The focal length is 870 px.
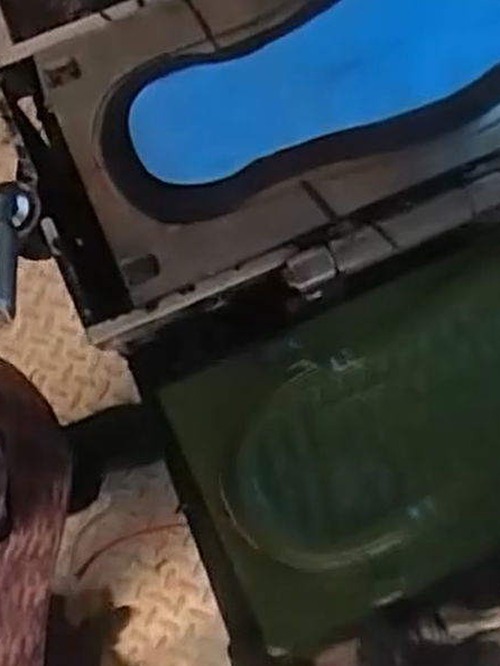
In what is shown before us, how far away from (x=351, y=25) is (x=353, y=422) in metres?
0.229

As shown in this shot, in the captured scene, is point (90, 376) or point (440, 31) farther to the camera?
point (90, 376)

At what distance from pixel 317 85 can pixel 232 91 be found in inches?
1.93

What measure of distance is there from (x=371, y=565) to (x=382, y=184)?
8.63 inches

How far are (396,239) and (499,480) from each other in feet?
0.501

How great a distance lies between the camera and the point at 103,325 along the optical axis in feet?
1.654

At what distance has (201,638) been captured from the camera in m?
1.323

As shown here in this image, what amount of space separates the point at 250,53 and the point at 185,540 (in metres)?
0.954

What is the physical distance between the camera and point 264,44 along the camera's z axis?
491 millimetres

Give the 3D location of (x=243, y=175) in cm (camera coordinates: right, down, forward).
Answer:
(-0.3, -9.1, 49.6)

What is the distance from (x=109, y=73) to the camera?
526mm

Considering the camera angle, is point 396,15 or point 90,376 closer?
point 396,15

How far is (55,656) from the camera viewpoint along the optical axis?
3.303 ft

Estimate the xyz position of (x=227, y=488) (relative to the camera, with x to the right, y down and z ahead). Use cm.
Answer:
(-1.3, 9.0, 51.1)

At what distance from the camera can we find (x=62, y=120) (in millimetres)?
519

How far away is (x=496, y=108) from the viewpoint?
493 millimetres

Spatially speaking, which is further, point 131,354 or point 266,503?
point 131,354

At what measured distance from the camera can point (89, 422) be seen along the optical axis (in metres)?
1.304

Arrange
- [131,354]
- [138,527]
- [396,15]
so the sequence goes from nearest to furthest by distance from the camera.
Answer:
[396,15]
[131,354]
[138,527]

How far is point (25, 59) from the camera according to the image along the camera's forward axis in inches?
20.72

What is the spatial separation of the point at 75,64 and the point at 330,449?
275mm

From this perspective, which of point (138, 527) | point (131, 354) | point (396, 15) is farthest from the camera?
point (138, 527)

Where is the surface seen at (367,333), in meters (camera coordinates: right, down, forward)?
(0.071, 0.000, 0.520)
